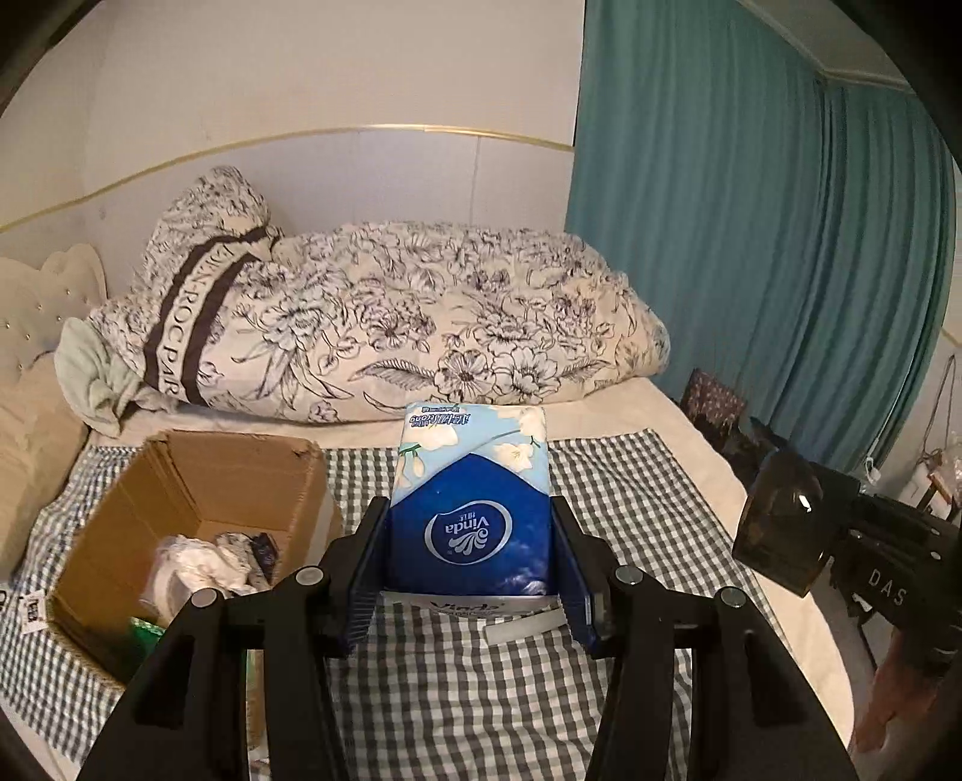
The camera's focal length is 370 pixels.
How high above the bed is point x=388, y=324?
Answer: approx. 0.146 m
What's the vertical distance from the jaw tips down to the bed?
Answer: approx. 0.263 m
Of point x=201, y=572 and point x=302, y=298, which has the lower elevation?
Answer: point x=201, y=572
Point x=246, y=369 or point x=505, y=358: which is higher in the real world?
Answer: point x=246, y=369
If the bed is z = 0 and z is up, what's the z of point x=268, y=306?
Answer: approx. 0.195 m
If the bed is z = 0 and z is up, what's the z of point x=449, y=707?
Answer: approx. 0.000 m
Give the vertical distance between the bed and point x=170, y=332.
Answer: approx. 0.190 m
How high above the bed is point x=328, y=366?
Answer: approx. 0.106 m
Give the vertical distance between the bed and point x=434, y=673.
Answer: approx. 0.000 m
